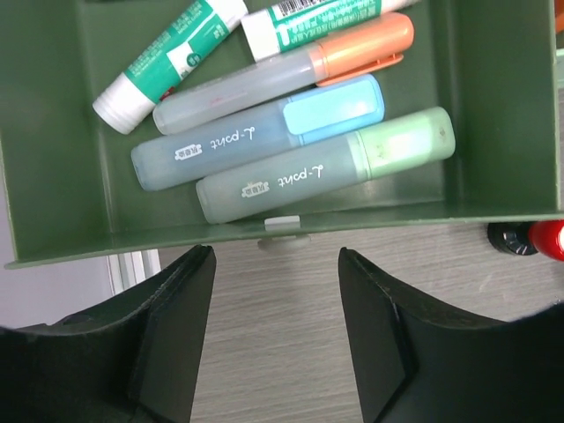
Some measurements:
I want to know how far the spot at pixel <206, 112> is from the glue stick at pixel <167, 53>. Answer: 3.0 cm
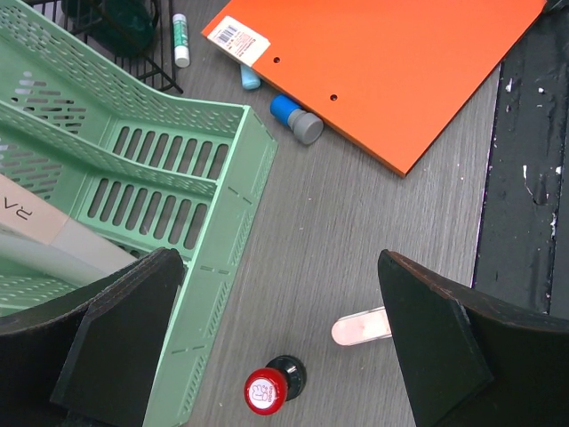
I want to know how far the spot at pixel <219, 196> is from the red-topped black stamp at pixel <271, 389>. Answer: 17.1 cm
